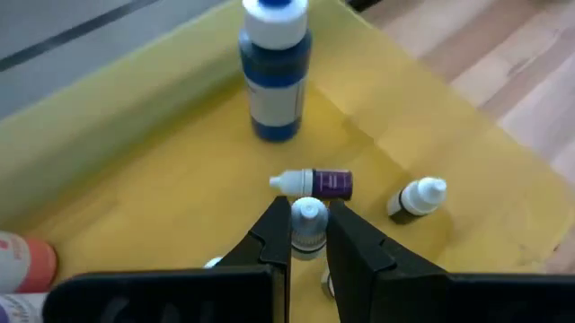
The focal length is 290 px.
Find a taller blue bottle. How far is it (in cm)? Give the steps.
Position in the image: (273, 76)
Edge pixels: (243, 70), (307, 70)
Size in pixels = 307 − 243 = 64 px
Real size ≈ 3.2 cm
Depth = focal length × real size ÷ size in pixels = 290 × 3.2 ÷ 64 = 14.5 cm
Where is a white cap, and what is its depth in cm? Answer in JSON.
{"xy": [416, 197], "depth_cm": 14.7}
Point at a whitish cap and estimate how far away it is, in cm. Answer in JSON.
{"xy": [308, 222], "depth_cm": 9.4}
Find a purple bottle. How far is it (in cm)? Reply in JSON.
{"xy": [321, 183], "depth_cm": 16.7}
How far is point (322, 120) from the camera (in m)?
0.206
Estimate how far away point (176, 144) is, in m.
0.197
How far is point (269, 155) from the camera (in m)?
0.195
